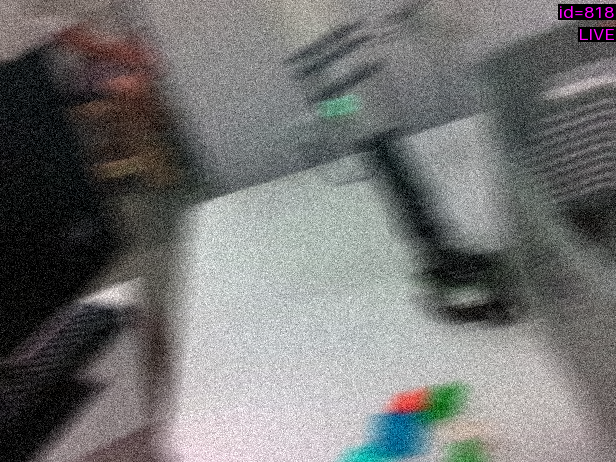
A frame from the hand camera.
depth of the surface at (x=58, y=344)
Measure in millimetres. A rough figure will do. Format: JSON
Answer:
{"answer_mm": 918}
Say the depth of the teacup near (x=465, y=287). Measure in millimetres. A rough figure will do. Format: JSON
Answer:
{"answer_mm": 471}
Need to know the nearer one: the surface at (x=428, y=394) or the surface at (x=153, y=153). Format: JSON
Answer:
{"answer": "surface at (x=428, y=394)"}
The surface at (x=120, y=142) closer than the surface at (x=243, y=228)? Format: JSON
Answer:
{"answer": false}
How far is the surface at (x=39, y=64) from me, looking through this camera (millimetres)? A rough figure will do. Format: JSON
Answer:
{"answer_mm": 777}
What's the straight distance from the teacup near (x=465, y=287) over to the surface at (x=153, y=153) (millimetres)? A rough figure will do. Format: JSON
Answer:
{"answer_mm": 2081}
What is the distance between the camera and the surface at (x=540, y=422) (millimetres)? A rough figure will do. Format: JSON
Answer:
{"answer_mm": 407}
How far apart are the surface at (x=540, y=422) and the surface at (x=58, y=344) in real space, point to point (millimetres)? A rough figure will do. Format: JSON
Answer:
{"answer_mm": 755}
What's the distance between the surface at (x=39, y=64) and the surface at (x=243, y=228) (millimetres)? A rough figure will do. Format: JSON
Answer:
{"answer_mm": 355}
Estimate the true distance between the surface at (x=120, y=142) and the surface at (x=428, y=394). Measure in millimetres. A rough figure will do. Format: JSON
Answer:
{"answer_mm": 2275}
